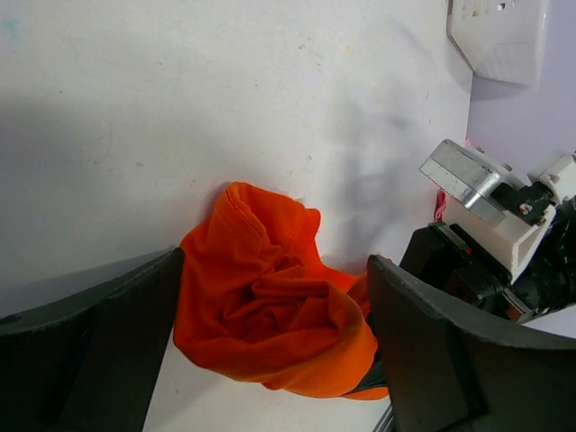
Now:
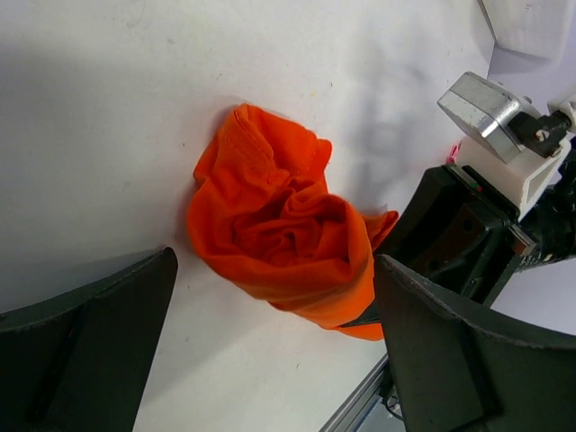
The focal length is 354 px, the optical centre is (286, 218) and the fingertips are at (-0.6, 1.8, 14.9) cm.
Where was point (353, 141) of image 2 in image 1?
[339, 201]
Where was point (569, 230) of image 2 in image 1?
[563, 282]
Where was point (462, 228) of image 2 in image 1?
[455, 294]
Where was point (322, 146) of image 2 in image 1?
[311, 215]
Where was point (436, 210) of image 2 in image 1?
[427, 275]
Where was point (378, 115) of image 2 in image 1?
[362, 170]
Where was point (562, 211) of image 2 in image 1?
[555, 262]
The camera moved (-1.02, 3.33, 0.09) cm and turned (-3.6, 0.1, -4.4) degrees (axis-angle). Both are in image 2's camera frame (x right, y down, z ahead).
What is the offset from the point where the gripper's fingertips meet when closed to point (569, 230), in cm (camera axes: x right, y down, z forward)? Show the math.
Match in image 1: (563, 282)
Lens distortion: small
With the camera's turn undone = (563, 282) rotated by (3.6, -0.1, 4.4) degrees = (554, 280)
Disparity in y = 280 - 230 = 50 px
Pixels from centre = 280 - 218 = 62 px
Depth = (focal length × move down - pixels from centre × move ahead) / disparity = (354 × 3.33 - 62 × 0.09) / 50 = (1178.82 - 5.58) / 50 = 1173.24 / 50 = 23.5 cm
Right of the camera ≈ 19.1 cm
Down from the camera ≈ 0.8 cm
From the fingertips = (right, down, depth) - fingertips = (19.1, 0.8, 23.5) - (-0.6, 1.8, 14.9) = (19.7, -1.0, 8.6) cm
Between the fingers? no
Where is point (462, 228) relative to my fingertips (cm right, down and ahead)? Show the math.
Match in image 1: (455, 294)
Lens distortion: small
With the camera's turn undone = (455, 294) rotated by (3.6, -0.1, 4.4) degrees = (447, 283)
Disparity in y = 283 - 228 = 55 px
Pixels from centre = 283 - 218 = 65 px
Depth = (focal length × move down - pixels from centre × move ahead) / disparity = (354 × 3.33 - 65 × 0.09) / 55 = (1178.82 - 5.85) / 55 = 1172.97 / 55 = 21.3 cm
Right of the camera = (x - centre x) × depth / focal length = (462 - 286) × 21.3 / 354 = 10.6 cm
Down from the camera = (y - centre y) × depth / focal length = (228 - 218) × 21.3 / 354 = 0.6 cm
From the fingertips = (right, down, depth) - fingertips = (10.6, 0.6, 21.3) - (-0.6, 1.8, 14.9) = (11.2, -1.2, 6.4) cm
Between the fingers? no
